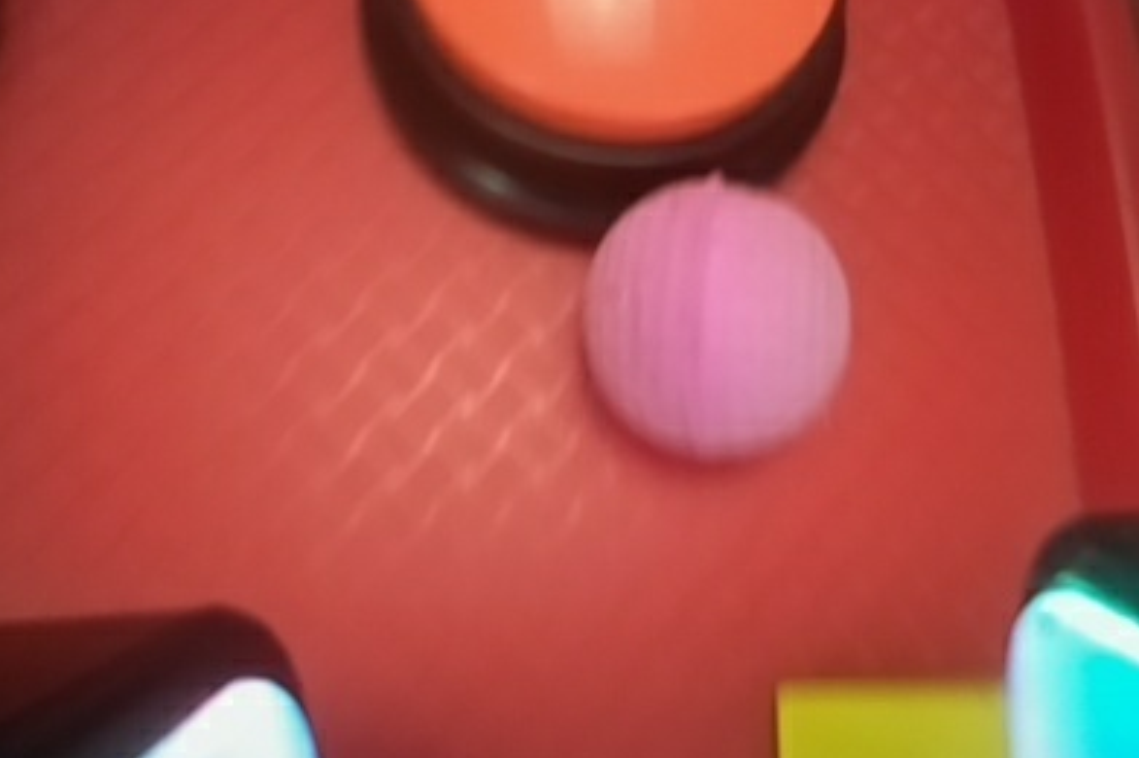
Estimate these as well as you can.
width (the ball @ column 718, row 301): 4.0 cm.
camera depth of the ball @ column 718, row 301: 13.6 cm.
